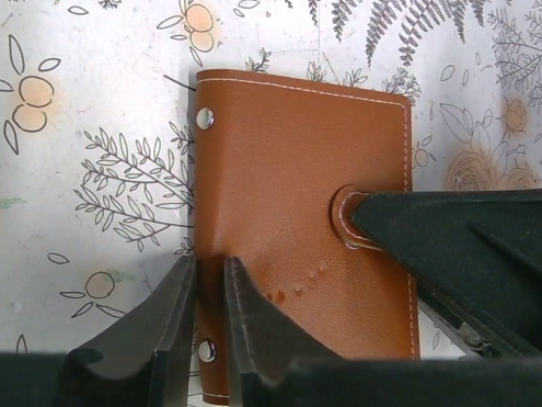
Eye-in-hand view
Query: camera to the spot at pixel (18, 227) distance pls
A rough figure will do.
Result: approximately 12 centimeters
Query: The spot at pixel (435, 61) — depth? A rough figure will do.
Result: approximately 23 centimeters
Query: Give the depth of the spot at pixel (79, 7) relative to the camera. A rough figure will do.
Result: approximately 14 centimeters
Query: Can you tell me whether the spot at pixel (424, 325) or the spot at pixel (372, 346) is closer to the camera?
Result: the spot at pixel (372, 346)
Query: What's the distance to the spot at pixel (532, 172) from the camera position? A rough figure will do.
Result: approximately 27 centimeters
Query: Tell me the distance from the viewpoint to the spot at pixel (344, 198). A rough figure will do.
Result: approximately 16 centimeters
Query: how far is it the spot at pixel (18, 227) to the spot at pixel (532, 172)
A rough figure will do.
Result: approximately 25 centimeters
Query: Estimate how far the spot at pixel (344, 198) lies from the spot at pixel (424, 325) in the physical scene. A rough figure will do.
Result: approximately 8 centimeters
